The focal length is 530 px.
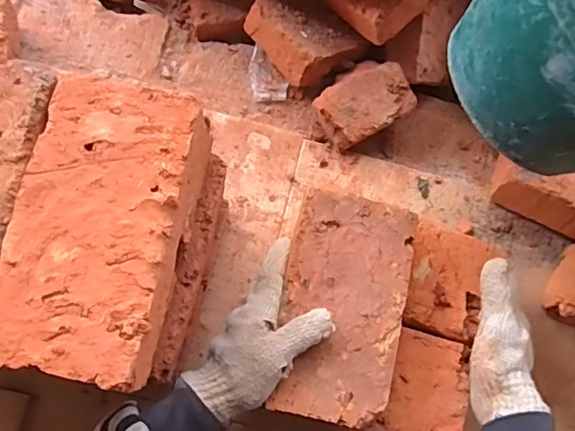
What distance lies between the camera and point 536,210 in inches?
23.87

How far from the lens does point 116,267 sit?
0.327 m

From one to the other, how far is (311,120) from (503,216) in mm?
253

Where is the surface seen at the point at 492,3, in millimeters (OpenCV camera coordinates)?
(154, -160, 408)

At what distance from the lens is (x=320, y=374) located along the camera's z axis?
17.23 inches

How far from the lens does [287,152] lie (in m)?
0.626

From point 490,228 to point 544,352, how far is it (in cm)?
15.0

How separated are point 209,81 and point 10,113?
0.329 metres

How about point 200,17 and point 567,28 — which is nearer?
point 567,28

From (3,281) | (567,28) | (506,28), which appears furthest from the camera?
(506,28)

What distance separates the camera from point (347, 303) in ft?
1.470

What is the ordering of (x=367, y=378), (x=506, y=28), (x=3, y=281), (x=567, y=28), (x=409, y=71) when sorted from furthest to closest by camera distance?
1. (x=409, y=71)
2. (x=367, y=378)
3. (x=506, y=28)
4. (x=567, y=28)
5. (x=3, y=281)

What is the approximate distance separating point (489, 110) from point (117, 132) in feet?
0.939

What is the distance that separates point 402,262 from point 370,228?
4.0 centimetres

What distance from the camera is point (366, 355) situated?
441 millimetres

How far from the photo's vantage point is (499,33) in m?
0.401

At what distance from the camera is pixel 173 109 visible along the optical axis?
35.4 cm

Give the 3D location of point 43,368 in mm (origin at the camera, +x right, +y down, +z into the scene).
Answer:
(-147, 92, 310)

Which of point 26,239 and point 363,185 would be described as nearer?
point 26,239

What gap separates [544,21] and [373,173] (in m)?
0.288

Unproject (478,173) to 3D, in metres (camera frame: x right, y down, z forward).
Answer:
(0.232, -0.050, 0.655)

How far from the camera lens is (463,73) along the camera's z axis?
44.0 centimetres

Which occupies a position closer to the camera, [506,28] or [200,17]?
[506,28]
